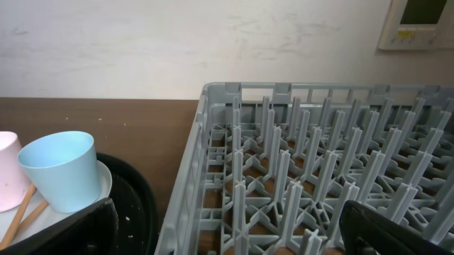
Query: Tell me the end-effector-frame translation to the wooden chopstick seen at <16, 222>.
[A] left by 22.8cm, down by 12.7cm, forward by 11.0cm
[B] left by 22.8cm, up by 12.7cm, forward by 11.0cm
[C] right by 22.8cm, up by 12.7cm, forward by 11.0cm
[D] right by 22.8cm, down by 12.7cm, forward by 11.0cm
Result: [A]
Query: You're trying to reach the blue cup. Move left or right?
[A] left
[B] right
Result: [A]
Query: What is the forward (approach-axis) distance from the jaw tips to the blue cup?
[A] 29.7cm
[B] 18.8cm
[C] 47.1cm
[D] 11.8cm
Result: [B]
